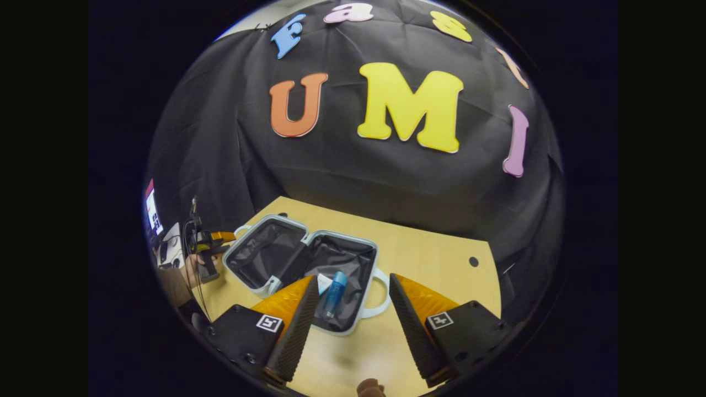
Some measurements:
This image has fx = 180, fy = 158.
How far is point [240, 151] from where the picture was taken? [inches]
The z-distance from the camera to point [240, 151] is 34.9 inches.

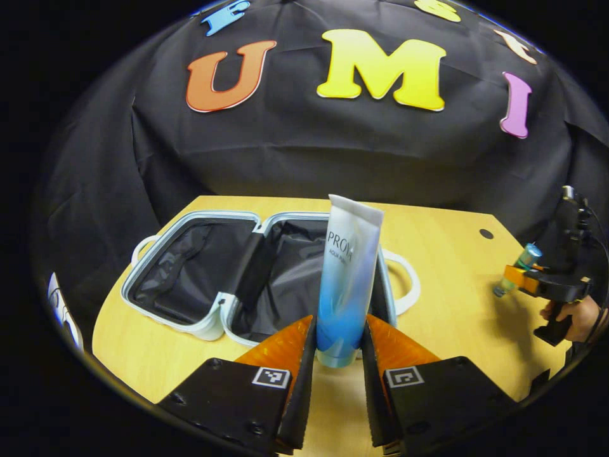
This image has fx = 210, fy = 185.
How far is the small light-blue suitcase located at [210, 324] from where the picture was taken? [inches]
The z-distance from the camera to the small light-blue suitcase located at [210, 324] is 9.0 inches.

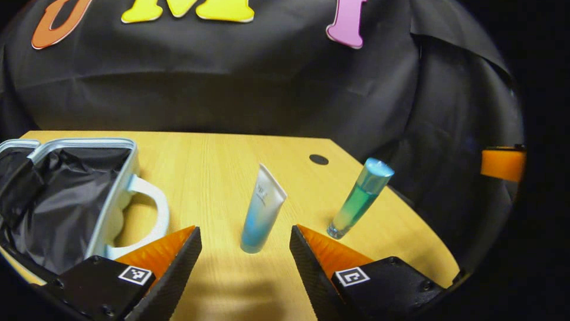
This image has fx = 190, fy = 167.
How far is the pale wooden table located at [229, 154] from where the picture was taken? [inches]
The z-distance from the camera to the pale wooden table located at [229, 154] is 16.0 inches.

